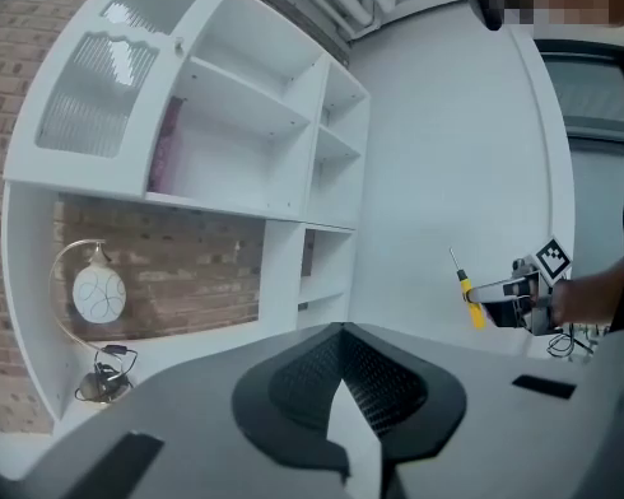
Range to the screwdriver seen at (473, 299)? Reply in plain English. The screwdriver seen at (473, 299) lies at roughly 10.3 in from the camera.
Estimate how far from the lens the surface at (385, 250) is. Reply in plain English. The surface at (385, 250) appears at a camera distance of 34.6 in.
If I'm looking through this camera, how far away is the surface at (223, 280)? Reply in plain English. The estimated depth of the surface at (223, 280) from the camera is 30.4 in.
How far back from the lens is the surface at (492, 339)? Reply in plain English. The surface at (492, 339) has a depth from the camera of 21.1 in.
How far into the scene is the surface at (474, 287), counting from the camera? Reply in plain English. Seen from the camera, the surface at (474, 287) lies at a depth of 23.5 in.
